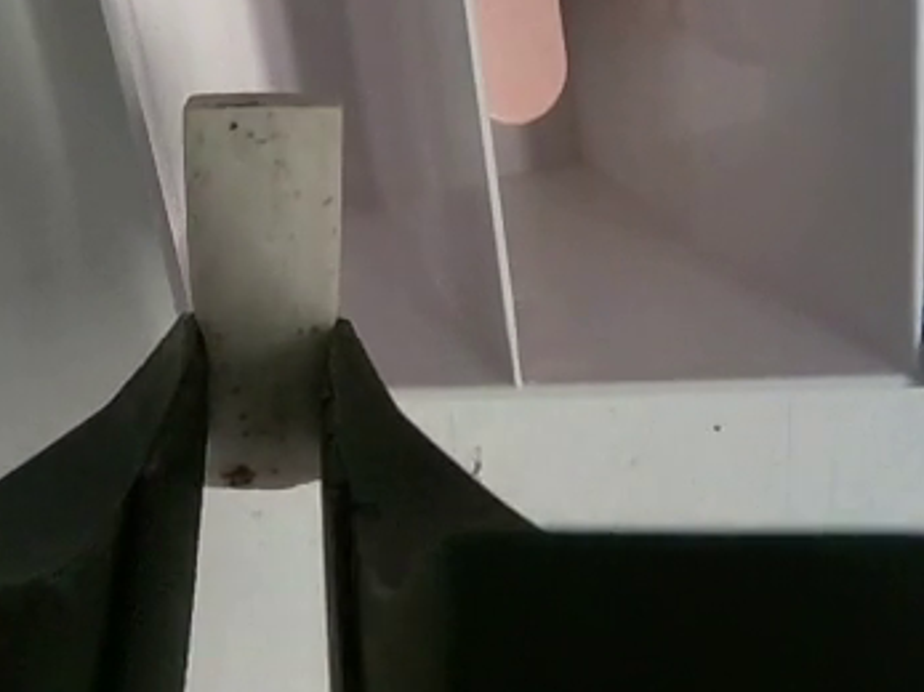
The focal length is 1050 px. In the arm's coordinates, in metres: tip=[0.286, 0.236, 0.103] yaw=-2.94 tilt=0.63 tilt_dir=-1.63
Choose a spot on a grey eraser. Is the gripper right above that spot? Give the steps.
Grey eraser: pixel (259, 227)
Going straight down, the gripper lands at: (268, 341)
Offset right in the image ≈ -0.002 m
Offset up in the image ≈ 0.019 m
Image right, in the arm's axes = (cos(yaw), sin(yaw)) = (cos(-2.94), sin(-2.94)) = (-0.980, -0.200)
Image up, in the arm's axes = (-sin(yaw), cos(yaw)) = (0.200, -0.980)
Move = offset right × image right + offset up × image up = -0.002 × (-0.980, -0.200) + 0.019 × (0.200, -0.980) = (0.006, -0.018) m
Goal = tip + move = (0.286, 0.236) + (0.006, -0.018) = (0.292, 0.218) m
Length of the move = √(0.006² + (-0.018)²) = 0.019 m
Lined up (within 0.02 m)? 0.019 < 0.02, so yes
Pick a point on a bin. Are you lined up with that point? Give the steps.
Bin: pixel (709, 187)
Going straight down, the gripper lands at: (268, 341)
Offset right in the image ≈ 0.083 m
Offset up in the image ≈ 0.013 m
Image right, in the arm's axes = (cos(yaw), sin(yaw)) = (cos(-2.94), sin(-2.94)) = (-0.980, -0.200)
Image up, in the arm's axes = (-sin(yaw), cos(yaw)) = (0.200, -0.980)
Move = offset right × image right + offset up × image up = 0.083 × (-0.980, -0.200) + 0.013 × (0.200, -0.980) = (-0.079, -0.029) m
Goal = tip + move = (0.286, 0.236) + (-0.079, -0.029) = (0.207, 0.207) m
Length of the move = √((-0.079)² + (-0.029)²) = 0.084 m
Lined up (within 0.02 m)? 0.084 ≥ 0.02, so no
